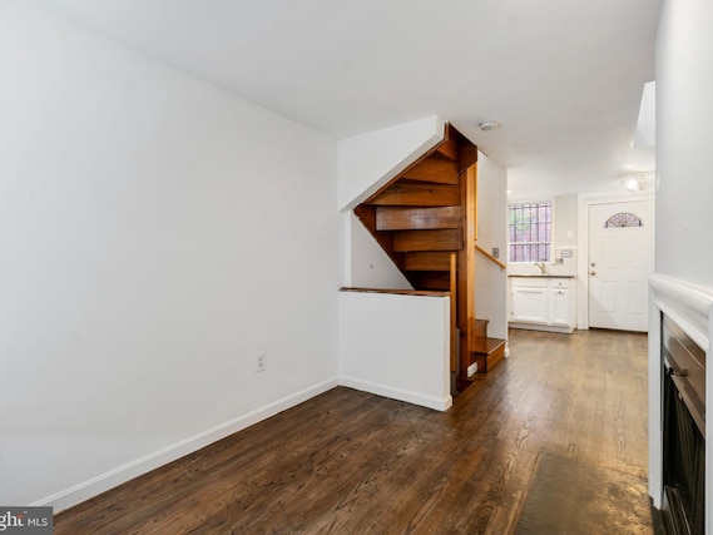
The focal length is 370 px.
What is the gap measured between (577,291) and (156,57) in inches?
244

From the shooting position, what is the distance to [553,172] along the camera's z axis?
14.5 feet

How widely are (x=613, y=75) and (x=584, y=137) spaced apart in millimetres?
1194

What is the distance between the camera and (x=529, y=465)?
6.52 ft

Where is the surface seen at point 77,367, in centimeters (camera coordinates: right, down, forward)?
(-128, 46, 173)

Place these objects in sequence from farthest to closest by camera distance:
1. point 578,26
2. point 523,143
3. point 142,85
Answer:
point 523,143 → point 142,85 → point 578,26

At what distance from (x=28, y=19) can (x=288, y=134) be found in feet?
4.82

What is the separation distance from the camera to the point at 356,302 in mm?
3220

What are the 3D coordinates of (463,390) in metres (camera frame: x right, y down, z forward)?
(0.93, 1.07, 3.18)

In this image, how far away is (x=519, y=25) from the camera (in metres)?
1.62

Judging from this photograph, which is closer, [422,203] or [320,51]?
[320,51]

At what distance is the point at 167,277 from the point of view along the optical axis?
81.0 inches

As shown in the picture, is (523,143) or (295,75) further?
(523,143)

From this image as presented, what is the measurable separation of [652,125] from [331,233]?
2.81 m

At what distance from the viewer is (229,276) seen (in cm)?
238

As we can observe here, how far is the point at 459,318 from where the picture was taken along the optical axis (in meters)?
3.33

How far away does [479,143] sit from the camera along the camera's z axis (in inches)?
130

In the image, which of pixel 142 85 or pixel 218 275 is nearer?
pixel 142 85

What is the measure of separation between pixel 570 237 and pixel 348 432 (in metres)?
5.18

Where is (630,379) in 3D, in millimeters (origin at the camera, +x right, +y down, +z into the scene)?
(2569, 1042, 3362)

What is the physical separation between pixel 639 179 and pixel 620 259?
4.94ft

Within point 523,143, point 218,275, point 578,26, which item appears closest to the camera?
point 578,26

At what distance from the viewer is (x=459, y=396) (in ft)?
9.95
